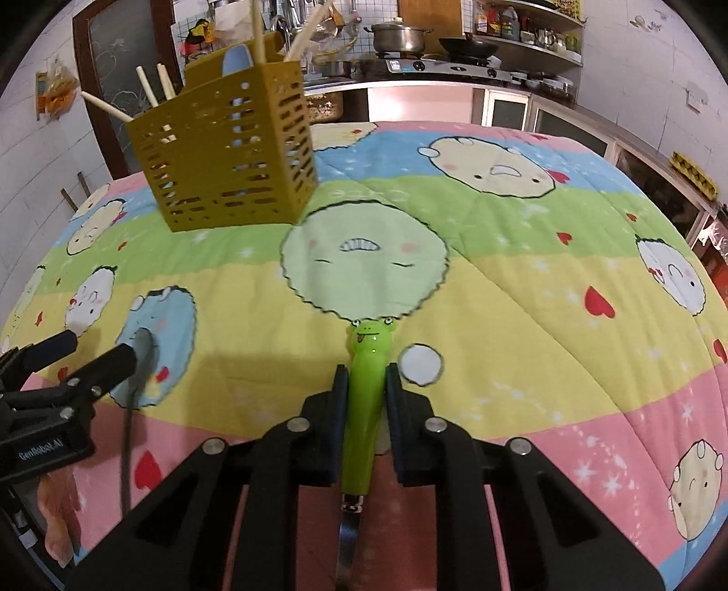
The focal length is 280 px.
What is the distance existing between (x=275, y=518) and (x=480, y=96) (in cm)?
148.6

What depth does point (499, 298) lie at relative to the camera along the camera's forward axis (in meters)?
0.151

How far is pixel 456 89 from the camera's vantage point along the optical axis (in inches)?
38.04

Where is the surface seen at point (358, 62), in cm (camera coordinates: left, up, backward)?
(3.5, 120.5, -105.7)

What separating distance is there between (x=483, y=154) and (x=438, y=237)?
6.73 inches

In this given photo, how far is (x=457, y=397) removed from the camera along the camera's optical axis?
11.9 centimetres

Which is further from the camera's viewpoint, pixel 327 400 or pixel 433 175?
pixel 433 175

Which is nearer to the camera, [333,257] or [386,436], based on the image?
[386,436]

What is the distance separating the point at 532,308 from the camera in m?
0.143

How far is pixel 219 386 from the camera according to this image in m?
0.130

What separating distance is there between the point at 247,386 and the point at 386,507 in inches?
3.50

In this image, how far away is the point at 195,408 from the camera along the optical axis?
4.79 inches

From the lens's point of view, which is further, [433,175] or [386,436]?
[433,175]

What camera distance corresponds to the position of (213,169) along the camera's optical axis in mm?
183

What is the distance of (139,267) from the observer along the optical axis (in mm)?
203

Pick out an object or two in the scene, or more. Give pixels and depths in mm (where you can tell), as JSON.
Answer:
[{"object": "quilt", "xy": [523, 291], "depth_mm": 151}, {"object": "spoon", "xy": [143, 345], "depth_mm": 142}, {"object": "yellow slotted caddy", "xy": [227, 154], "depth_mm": 173}, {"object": "pale blue utensil", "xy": [236, 61]}, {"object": "metal shank", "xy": [348, 536], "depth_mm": 81}]

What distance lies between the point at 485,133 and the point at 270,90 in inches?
12.10

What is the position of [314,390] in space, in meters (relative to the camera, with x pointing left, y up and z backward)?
(0.024, -0.044, -0.127)
